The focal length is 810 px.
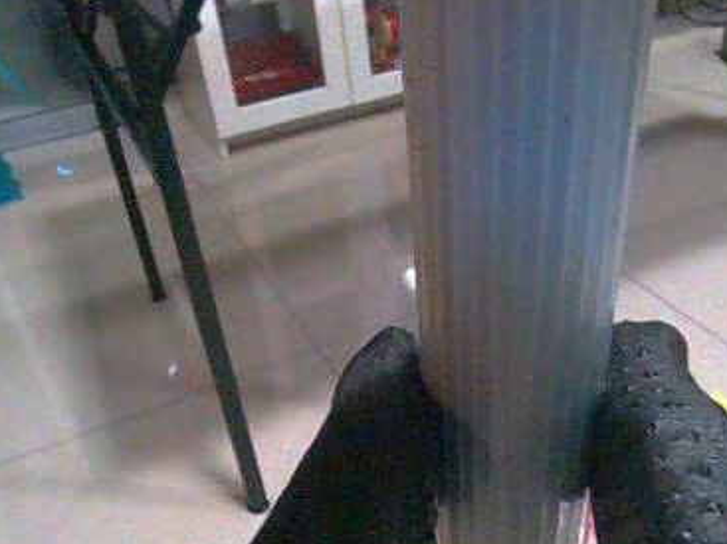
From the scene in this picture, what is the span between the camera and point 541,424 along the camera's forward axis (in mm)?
80

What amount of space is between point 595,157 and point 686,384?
0.027 meters

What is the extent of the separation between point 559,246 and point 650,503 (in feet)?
0.078

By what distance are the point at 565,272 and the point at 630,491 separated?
0.021 m

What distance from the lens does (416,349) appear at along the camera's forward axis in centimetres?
9.0

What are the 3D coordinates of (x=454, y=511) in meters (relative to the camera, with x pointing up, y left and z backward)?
(-0.029, -0.011, -0.095)

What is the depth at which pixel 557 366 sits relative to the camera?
0.251ft

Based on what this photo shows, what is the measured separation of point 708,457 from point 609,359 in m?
0.018

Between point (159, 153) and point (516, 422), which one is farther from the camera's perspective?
point (159, 153)

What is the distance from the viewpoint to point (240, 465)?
101.4cm

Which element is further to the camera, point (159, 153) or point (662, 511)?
point (159, 153)

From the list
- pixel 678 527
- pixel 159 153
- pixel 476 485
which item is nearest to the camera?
pixel 678 527

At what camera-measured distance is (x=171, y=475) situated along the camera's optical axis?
1.134m

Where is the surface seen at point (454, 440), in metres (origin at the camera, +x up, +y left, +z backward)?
(-0.018, -0.010, -0.086)

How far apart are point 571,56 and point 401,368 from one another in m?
0.038

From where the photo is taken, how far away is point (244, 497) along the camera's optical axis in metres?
1.088

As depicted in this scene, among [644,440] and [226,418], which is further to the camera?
[226,418]

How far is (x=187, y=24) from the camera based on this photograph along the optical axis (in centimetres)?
89.4

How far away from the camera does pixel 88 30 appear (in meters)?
1.215

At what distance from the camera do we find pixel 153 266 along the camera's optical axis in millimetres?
1466

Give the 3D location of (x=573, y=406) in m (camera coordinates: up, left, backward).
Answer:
(-0.014, -0.021, -0.080)

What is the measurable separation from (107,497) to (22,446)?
0.193 m

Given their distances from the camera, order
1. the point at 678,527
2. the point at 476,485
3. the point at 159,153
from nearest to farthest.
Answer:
the point at 678,527, the point at 476,485, the point at 159,153
